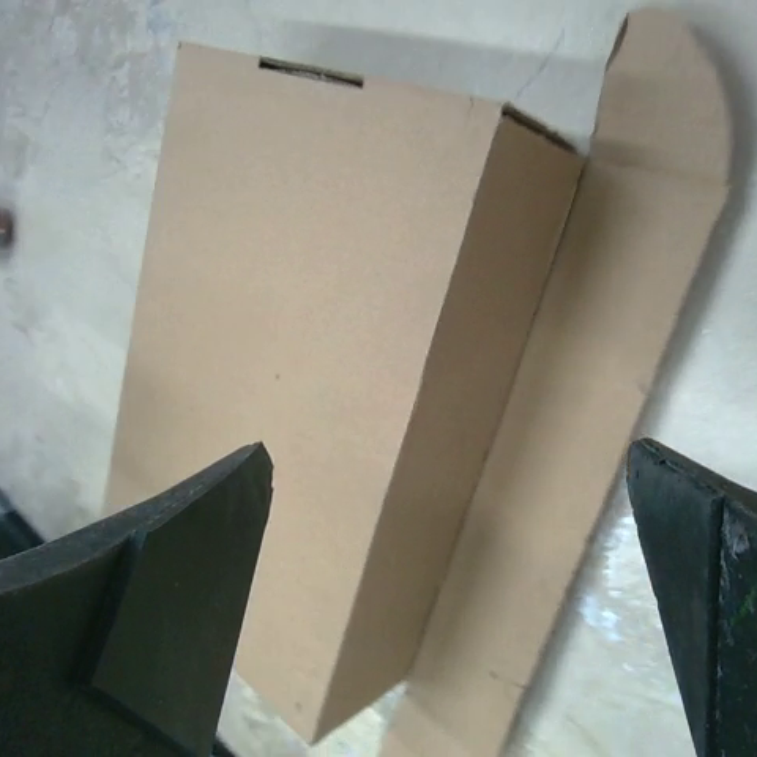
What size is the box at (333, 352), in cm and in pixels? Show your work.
Real span: about 25.6 cm
Opposite edges: (267, 699), (385, 82)
Span in the image = sqrt((385 - 267)^2 + (699 - 82)^2) = 628 px
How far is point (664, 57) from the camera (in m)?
0.23
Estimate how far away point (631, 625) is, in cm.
24.3
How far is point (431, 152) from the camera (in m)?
0.20
